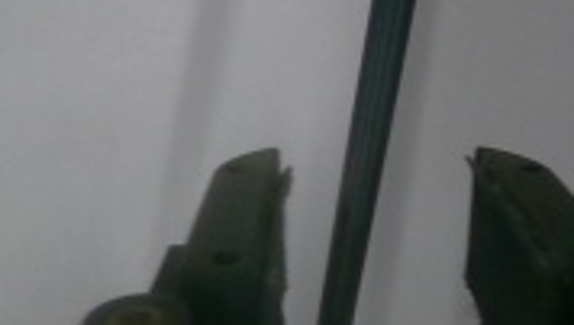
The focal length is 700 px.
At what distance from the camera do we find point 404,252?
0.157 metres

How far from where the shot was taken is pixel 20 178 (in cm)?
15.5

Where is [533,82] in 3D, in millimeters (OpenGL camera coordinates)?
(60, 19, -167)

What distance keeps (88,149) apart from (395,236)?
0.234ft

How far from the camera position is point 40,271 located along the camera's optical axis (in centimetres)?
15.2

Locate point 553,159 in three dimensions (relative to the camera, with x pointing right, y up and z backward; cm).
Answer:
(6.3, 0.1, -16.3)

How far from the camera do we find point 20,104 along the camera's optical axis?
0.520ft

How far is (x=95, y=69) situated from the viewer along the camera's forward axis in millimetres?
161

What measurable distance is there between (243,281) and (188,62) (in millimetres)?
97

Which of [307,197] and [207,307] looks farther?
[307,197]

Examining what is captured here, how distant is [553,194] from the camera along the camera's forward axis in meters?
0.089

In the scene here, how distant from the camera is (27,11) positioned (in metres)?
0.163

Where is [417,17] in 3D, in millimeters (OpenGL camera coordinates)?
(32, 35, -169)

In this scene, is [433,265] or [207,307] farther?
[433,265]

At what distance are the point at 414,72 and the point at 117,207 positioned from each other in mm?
75

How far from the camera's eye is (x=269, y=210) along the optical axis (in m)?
0.090

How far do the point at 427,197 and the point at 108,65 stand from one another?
0.260ft

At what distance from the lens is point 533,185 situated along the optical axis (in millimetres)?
91
